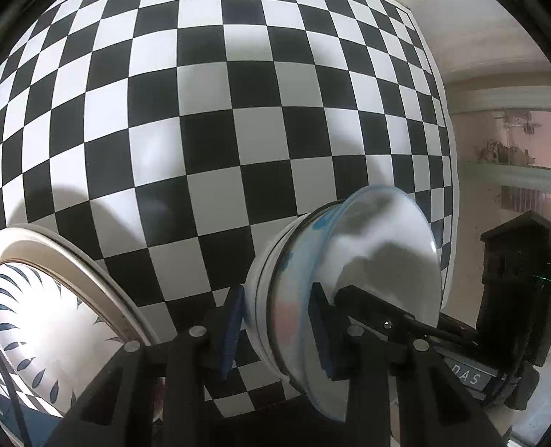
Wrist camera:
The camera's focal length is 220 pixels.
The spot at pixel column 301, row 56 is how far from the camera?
14.2 cm
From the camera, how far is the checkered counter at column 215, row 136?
13.3 cm
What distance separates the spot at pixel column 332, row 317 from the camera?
8.3 cm
